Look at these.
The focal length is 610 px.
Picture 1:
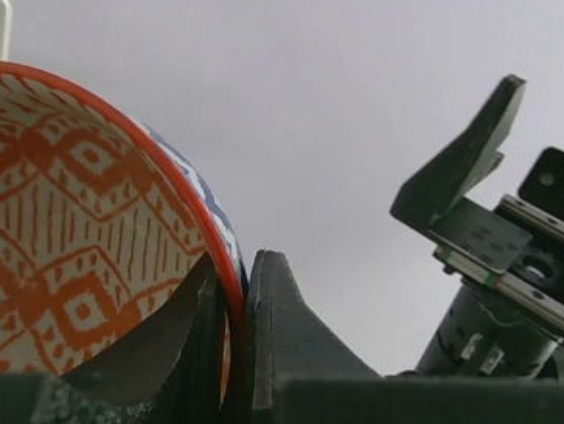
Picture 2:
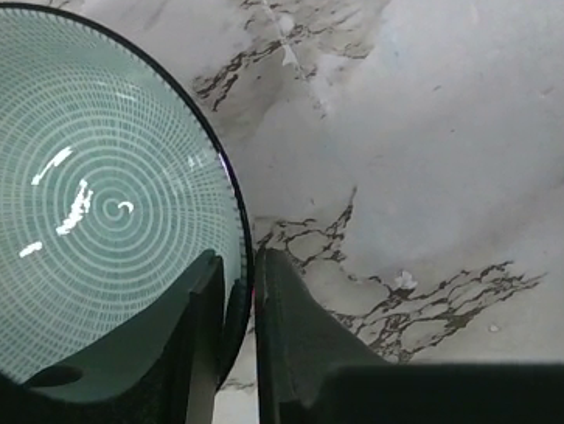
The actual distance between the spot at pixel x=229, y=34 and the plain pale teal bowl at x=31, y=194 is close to 3 inches.
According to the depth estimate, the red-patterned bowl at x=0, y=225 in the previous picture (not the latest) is 7 inches from the camera.
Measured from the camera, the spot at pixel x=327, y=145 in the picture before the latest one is 22 inches away.
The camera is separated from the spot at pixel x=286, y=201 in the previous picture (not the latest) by 22 inches.
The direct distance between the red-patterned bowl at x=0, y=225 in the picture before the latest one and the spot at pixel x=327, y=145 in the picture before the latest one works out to 16 inches.
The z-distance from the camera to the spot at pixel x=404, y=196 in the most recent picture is 7 inches.
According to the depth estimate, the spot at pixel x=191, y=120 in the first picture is 21 inches from the camera.
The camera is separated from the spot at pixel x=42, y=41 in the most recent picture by 6 inches.
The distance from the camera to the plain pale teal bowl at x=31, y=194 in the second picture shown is 7 inches.
